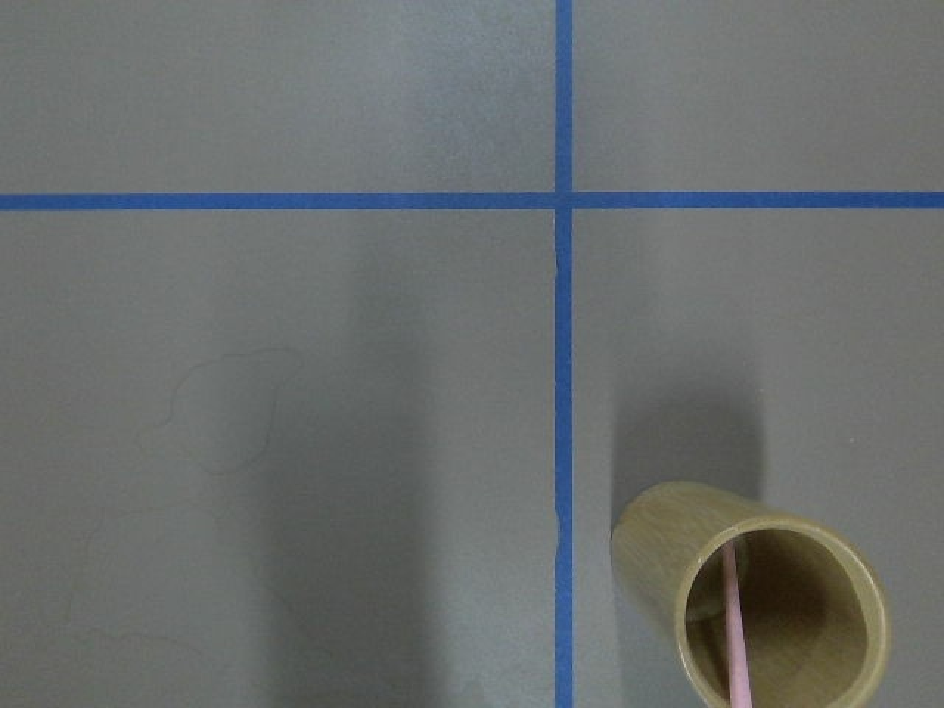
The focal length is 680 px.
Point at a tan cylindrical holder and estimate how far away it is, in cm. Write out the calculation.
Position in the image: (817, 633)
Edge pixels: (629, 595), (882, 595)
Span in pixels = 882 − 629 = 253 px
Actual span ≈ 10.8 cm
Distance from the camera = focal length × actual span / span in pixels = 680 × 10.8 / 253 = 29.0 cm
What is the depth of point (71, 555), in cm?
39.2
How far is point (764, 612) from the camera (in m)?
0.340
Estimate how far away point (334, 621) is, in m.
0.385
